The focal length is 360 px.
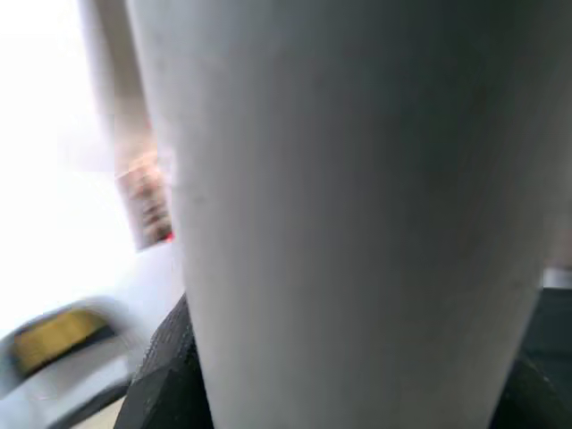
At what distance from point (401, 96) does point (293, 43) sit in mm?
14

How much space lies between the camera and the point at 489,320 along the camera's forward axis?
0.182ft

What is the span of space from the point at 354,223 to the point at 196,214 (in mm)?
24

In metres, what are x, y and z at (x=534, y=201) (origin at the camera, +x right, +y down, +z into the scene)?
(0.034, -0.001, 0.049)

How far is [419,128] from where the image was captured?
0.042m

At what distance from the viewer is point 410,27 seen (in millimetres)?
39

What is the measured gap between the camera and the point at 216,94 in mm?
46

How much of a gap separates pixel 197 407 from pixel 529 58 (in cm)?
7.1

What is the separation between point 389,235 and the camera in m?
0.047

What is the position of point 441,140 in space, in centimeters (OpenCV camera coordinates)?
(1.8, -0.8, 4.3)

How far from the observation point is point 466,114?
42 millimetres

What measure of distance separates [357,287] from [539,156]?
1.15 inches

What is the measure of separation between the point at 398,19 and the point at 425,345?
45mm

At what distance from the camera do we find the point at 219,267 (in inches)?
2.17

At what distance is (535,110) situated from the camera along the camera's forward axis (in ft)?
0.145

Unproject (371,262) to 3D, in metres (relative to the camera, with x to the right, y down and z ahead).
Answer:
(0.011, 0.007, 0.048)

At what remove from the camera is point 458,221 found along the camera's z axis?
4.7cm
